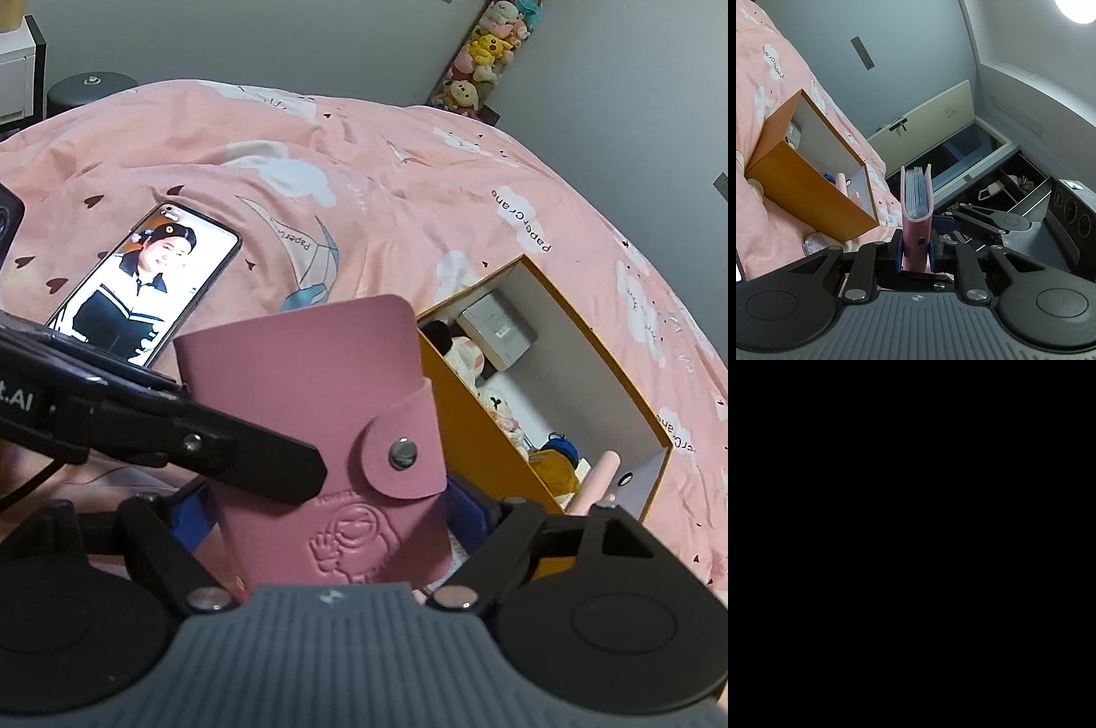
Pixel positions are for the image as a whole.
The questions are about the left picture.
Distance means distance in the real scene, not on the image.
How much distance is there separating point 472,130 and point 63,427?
4.049 ft

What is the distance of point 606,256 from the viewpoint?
30.84 inches

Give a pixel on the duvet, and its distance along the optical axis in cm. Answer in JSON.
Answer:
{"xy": [396, 185], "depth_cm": 56.1}

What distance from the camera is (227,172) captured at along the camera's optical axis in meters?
0.33

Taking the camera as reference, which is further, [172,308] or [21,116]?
[21,116]

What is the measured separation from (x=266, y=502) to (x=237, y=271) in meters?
0.22

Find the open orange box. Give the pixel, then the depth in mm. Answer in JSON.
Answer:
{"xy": [475, 448], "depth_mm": 345}

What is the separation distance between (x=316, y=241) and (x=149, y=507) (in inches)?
12.54

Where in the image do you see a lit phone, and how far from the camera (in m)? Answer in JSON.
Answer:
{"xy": [145, 301], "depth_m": 0.223}

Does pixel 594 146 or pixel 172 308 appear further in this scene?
pixel 594 146

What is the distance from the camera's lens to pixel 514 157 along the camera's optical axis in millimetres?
1052

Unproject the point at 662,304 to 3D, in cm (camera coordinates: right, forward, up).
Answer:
(87.1, 98.2, 17.9)

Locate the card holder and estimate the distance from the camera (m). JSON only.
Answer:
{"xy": [318, 392], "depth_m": 0.118}

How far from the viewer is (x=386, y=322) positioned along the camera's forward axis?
4.74 inches

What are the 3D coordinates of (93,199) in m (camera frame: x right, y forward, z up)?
(-0.190, 0.237, 0.120)

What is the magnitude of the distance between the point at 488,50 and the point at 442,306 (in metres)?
2.05

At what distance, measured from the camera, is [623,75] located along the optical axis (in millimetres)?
1364

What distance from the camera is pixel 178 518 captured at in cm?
9.1

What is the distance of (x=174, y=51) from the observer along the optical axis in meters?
0.94

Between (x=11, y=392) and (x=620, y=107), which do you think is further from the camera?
(x=620, y=107)

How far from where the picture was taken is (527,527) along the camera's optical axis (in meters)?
0.08
